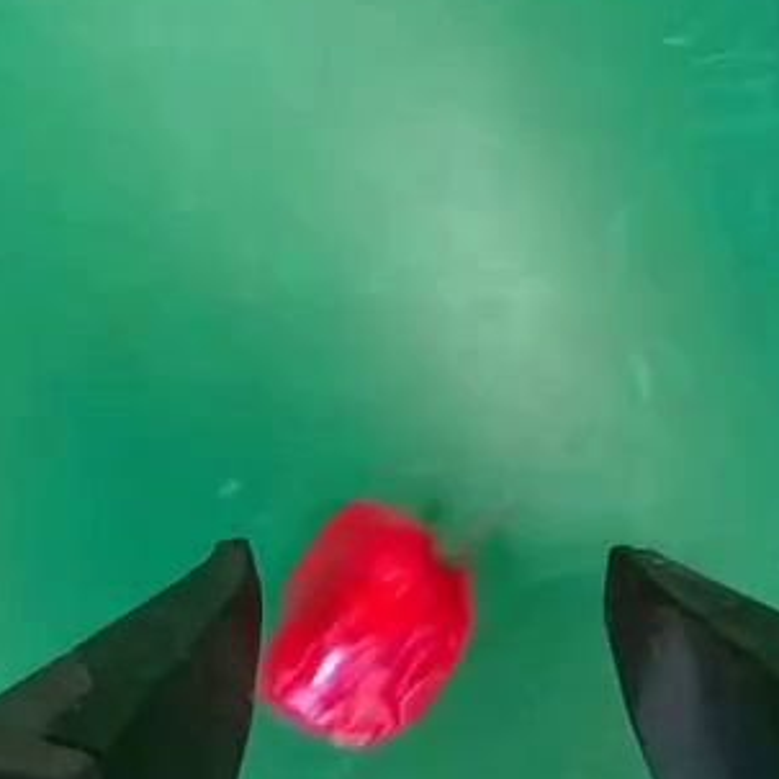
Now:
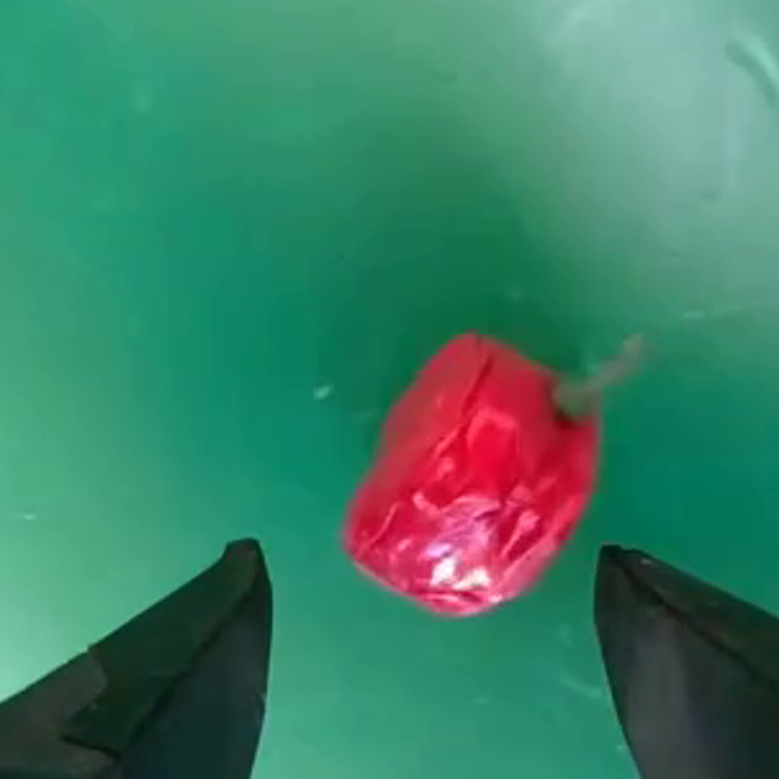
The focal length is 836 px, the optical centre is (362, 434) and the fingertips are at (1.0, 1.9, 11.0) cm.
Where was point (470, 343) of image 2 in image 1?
[359, 508]
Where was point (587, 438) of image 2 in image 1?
[464, 581]
